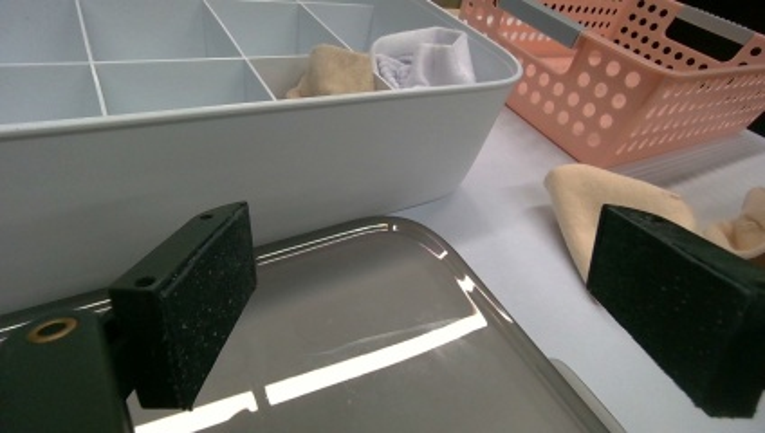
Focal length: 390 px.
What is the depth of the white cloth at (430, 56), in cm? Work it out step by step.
Real size ≈ 5.5 cm
Opposite edges: (373, 61), (470, 54)
Size in the image = sqrt((470 - 373)^2 + (61 - 54)^2) = 97 px
Distance = focal length * real size / size in the image = 390 * 5.5 / 97 = 22.1 cm
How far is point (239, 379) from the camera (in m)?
0.134
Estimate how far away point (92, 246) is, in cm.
12.6
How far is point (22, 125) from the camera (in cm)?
9.2
